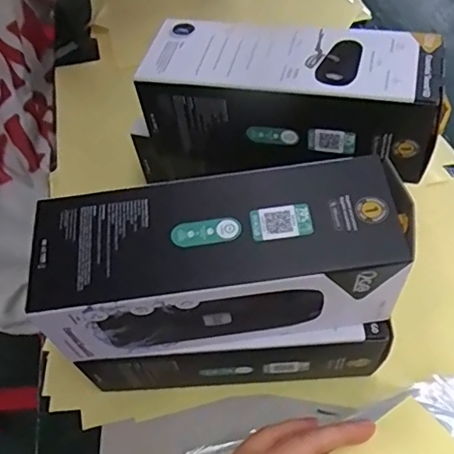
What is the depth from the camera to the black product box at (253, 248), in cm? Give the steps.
Opposite edges: (29, 267), (411, 243)
True size across the view ≈ 22.6 cm
Size in the image = sqrt((411 - 29)^2 + (267 - 243)^2) = 383 px
Focal length ≈ 540 px
Depth = focal length * true size / size in the image = 540 * 22.6 / 383 = 31.9 cm
